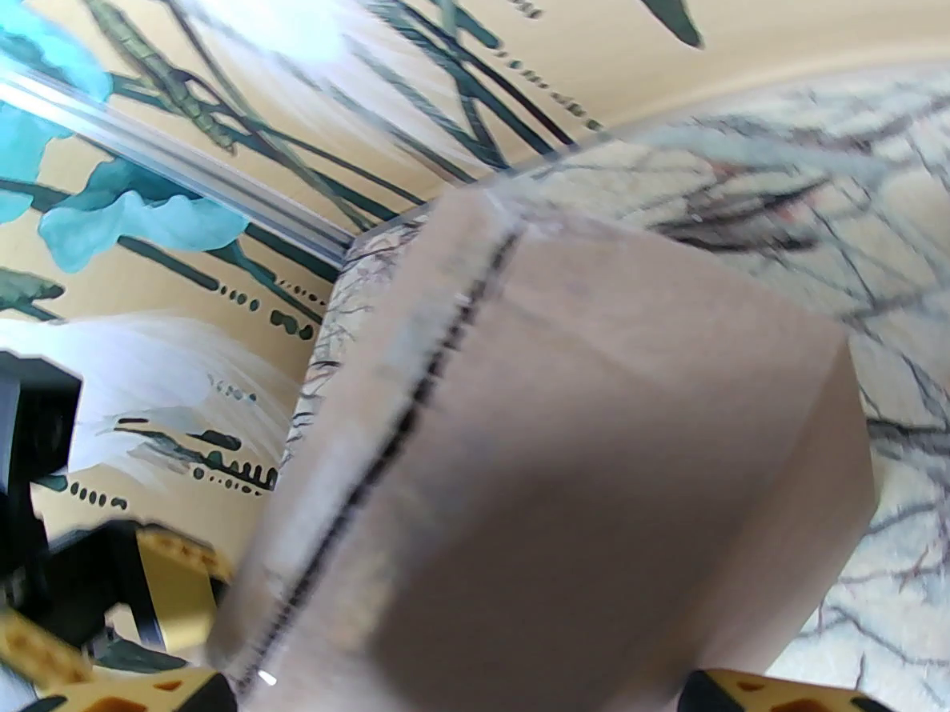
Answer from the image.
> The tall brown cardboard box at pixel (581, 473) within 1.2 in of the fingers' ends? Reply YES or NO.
NO
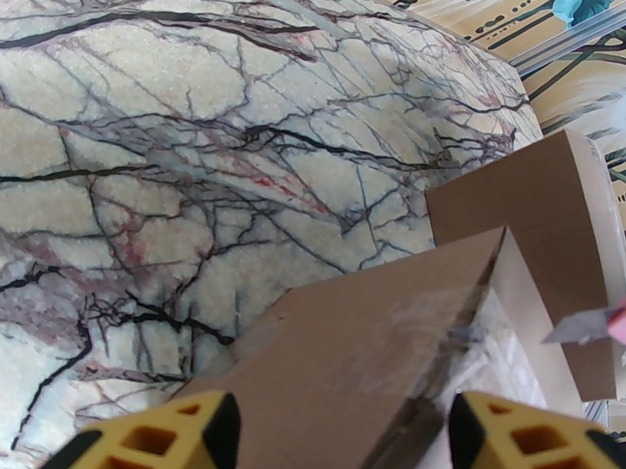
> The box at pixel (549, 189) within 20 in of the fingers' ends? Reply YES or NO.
YES
